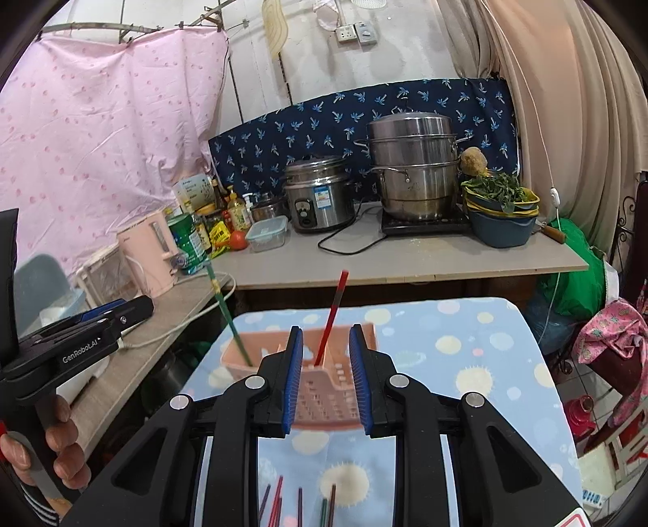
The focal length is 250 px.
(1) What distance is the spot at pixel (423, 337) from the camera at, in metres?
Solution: roughly 0.424 m
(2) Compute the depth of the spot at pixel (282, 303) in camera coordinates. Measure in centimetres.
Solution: roughly 79.9 cm
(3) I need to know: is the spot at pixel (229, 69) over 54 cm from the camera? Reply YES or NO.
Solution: YES
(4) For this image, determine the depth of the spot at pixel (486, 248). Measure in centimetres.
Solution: roughly 59.1 cm
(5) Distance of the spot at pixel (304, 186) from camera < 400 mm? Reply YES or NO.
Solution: NO
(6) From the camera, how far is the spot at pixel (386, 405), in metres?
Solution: roughly 0.069 m
